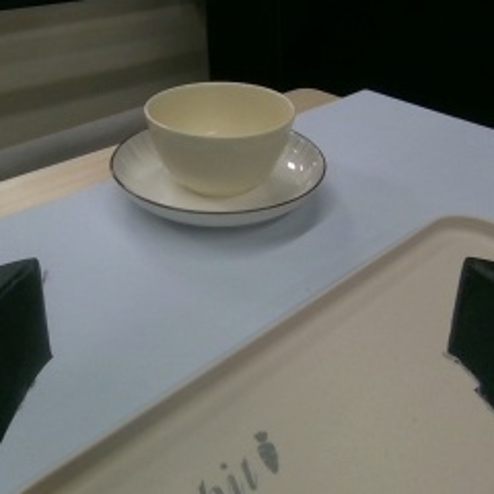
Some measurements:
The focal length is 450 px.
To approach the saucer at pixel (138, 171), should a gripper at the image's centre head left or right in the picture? left
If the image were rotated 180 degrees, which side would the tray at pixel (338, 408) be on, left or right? left
